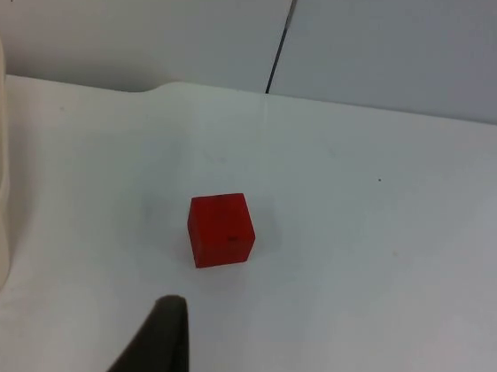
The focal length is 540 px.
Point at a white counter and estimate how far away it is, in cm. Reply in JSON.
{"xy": [355, 226], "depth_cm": 56.0}
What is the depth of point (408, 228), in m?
0.566
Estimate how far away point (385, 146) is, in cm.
63.3
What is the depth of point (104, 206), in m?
0.535
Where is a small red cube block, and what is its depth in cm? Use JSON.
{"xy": [221, 229], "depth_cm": 47.7}
